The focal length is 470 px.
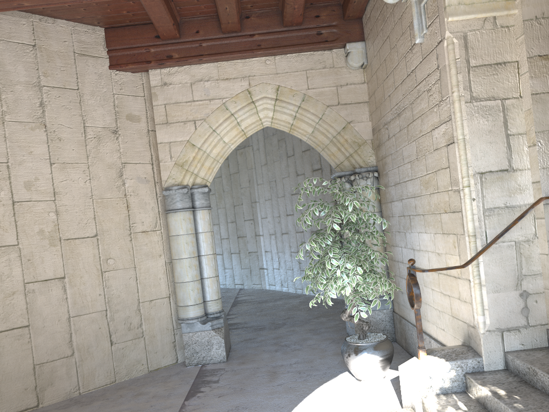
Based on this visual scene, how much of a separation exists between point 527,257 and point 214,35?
3399 mm

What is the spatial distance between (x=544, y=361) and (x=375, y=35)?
2.99 meters

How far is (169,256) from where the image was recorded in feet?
15.8

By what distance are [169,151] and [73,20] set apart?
1.43 m

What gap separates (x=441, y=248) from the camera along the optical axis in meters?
3.18

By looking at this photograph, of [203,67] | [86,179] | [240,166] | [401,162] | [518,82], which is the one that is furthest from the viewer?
[240,166]

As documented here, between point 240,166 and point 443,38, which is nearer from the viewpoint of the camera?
point 443,38

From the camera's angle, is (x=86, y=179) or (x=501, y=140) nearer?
(x=501, y=140)

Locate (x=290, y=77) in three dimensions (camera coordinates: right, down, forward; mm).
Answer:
(162, -1489, 4697)

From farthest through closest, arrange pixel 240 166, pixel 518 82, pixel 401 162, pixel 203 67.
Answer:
pixel 240 166 → pixel 203 67 → pixel 401 162 → pixel 518 82

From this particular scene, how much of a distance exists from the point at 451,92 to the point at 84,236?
128 inches

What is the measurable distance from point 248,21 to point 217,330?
3.01 m

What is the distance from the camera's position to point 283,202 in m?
8.70

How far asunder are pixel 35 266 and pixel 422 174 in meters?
3.20

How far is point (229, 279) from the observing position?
1052 cm

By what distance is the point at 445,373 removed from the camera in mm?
2719

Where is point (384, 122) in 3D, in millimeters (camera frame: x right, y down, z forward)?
(978, -936, 4214)

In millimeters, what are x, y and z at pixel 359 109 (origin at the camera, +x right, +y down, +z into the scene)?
(843, -1174, 4709)

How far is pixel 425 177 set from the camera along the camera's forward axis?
10.9 feet

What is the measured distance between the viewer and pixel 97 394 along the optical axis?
4119mm

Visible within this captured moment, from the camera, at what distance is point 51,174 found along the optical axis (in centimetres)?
412

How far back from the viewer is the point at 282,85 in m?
4.69

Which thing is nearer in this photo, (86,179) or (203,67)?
(86,179)
